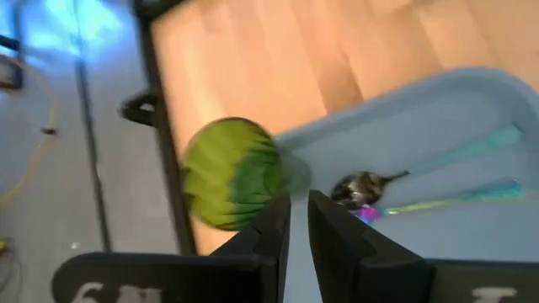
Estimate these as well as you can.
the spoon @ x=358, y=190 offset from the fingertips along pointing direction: 21.0cm
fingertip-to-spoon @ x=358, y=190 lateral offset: right 9.8cm
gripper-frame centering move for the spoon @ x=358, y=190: right 9.8cm; down 10.5cm
